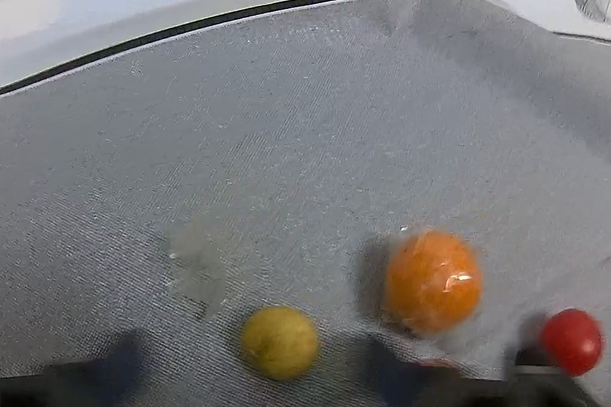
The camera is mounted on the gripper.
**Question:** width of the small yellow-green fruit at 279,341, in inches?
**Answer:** 1.1

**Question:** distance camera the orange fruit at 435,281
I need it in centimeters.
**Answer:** 14.4

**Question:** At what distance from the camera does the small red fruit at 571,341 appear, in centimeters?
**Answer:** 14.6

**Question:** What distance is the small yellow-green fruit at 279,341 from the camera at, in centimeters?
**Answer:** 14.5

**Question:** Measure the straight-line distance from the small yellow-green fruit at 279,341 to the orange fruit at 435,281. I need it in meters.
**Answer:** 0.057

